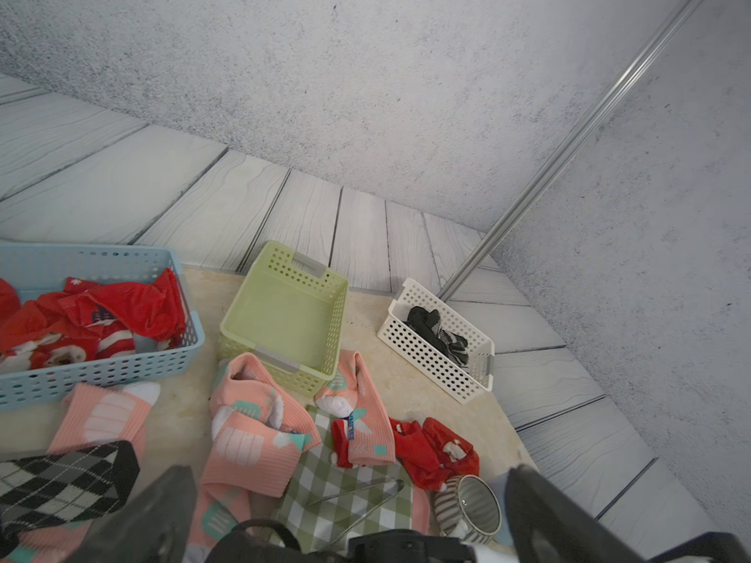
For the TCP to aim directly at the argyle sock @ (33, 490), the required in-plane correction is 32.3 centimeters left and 23.7 centimeters down.
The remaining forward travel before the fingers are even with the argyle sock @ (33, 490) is 15.2 centimeters.
